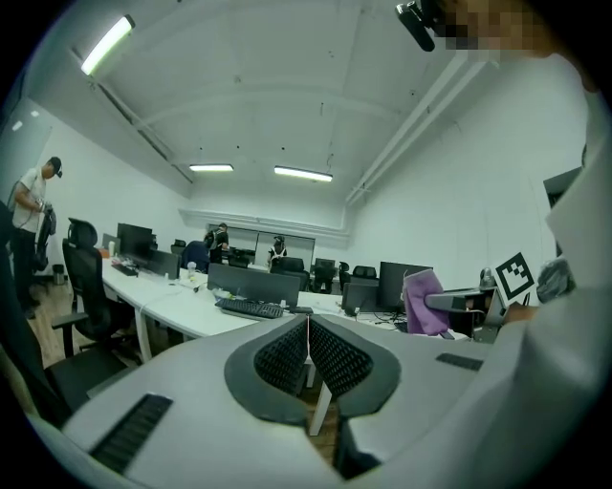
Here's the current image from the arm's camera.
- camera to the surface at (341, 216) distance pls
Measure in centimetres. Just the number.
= 396.8
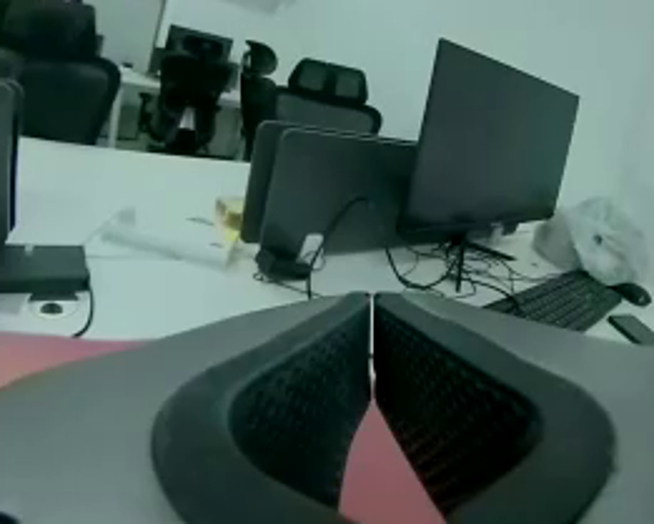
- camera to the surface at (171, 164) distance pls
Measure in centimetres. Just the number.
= 107.4
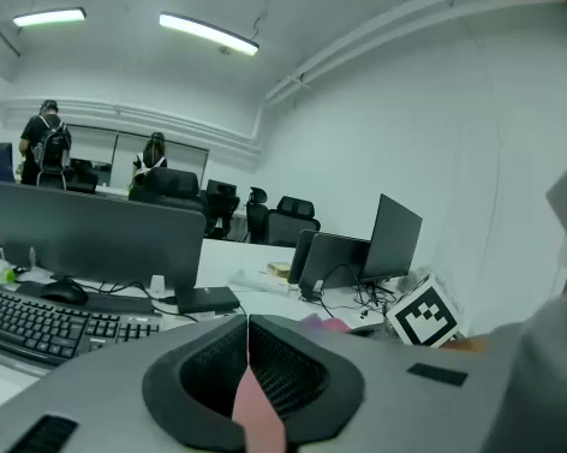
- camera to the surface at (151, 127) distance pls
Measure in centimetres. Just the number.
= 239.8
